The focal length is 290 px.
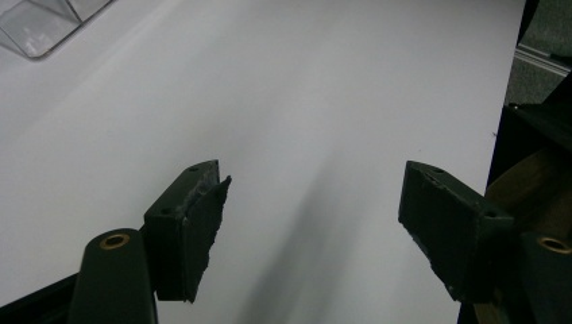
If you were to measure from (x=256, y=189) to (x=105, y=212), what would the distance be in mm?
85

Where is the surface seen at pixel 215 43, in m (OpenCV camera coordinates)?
(-0.054, -0.089, 0.221)

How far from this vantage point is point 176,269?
0.068 meters

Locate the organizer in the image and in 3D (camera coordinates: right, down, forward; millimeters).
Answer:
(47,23), at (-177, -103, 216)

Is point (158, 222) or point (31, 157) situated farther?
point (31, 157)

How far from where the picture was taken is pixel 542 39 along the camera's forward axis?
125.0 cm

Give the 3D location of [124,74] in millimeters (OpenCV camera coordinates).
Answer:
(-113, -61, 204)

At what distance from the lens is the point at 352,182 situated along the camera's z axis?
179 millimetres

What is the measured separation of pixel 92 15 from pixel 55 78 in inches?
2.47

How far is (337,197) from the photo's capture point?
175 millimetres

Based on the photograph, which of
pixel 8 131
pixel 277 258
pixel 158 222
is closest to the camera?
pixel 158 222

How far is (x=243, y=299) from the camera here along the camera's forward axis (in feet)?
0.488

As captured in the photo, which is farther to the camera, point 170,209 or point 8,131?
point 8,131

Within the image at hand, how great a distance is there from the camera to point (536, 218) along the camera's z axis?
26.6cm

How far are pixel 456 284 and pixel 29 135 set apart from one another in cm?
23.3

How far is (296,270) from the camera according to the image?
156 millimetres

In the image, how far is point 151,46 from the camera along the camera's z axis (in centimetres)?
21.6

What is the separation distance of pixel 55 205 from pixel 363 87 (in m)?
0.207
